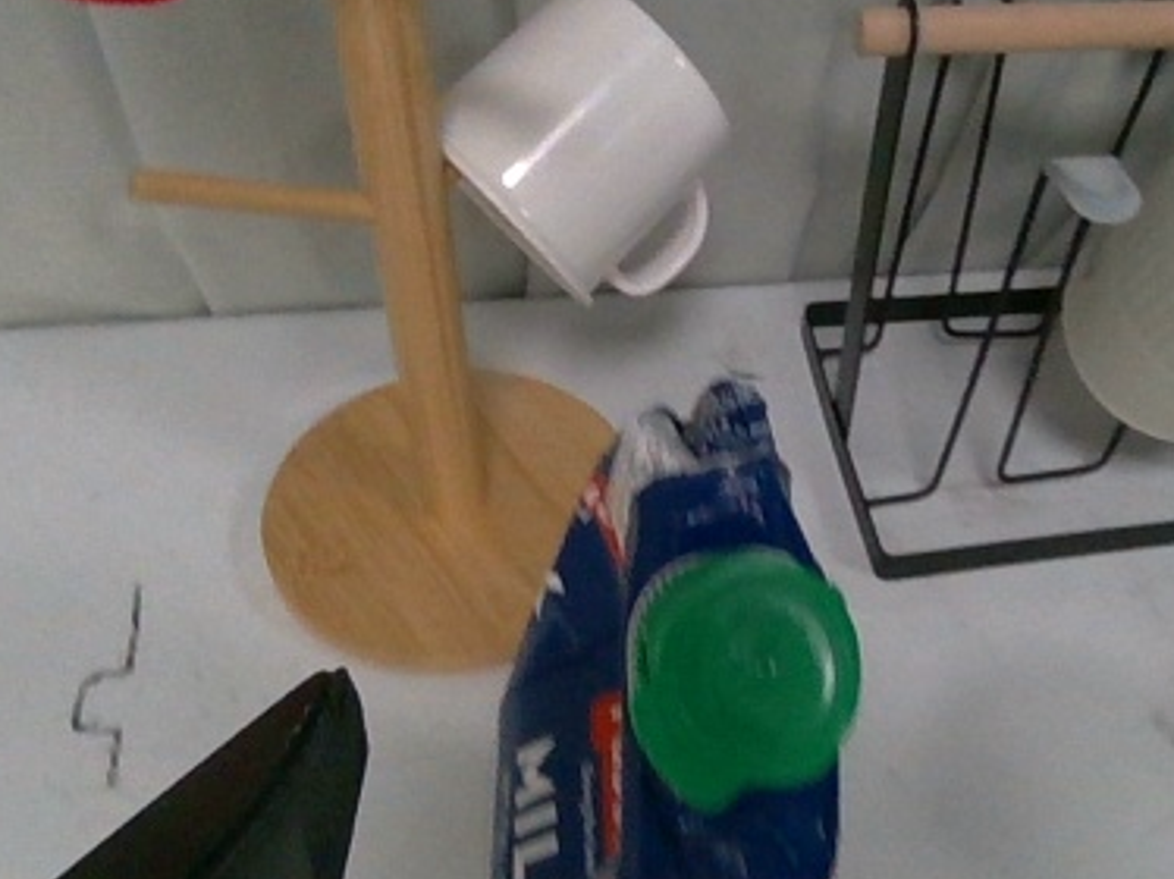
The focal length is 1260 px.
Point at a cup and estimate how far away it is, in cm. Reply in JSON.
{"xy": [588, 127], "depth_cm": 33.2}
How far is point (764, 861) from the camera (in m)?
0.173
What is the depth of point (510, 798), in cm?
24.3
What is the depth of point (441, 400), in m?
0.376
